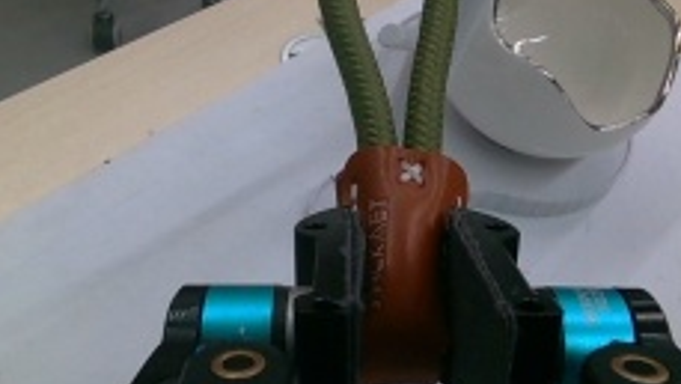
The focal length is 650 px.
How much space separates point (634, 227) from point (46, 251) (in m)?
0.327

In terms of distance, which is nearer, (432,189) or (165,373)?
(165,373)

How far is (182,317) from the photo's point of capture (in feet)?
0.273

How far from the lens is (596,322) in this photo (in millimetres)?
80

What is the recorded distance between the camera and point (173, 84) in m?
0.403

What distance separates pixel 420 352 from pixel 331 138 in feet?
0.937

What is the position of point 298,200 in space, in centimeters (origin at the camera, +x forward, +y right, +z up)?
(34.6, -2.2, -0.5)

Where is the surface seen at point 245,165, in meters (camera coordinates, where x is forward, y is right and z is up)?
(0.353, -0.052, 0.014)

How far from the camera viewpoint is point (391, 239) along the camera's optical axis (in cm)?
10.2

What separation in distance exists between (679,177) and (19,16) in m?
1.221

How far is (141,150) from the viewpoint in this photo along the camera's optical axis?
0.344 meters

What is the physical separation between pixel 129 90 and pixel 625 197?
0.311m

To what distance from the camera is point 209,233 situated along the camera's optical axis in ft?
1.060

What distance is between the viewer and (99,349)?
0.277 m

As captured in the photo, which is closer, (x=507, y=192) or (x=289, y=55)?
(x=507, y=192)

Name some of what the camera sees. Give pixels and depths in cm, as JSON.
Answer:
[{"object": "keychain", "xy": [394, 194], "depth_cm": 10.5}]

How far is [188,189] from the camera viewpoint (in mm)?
336

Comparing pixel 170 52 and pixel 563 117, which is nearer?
pixel 563 117
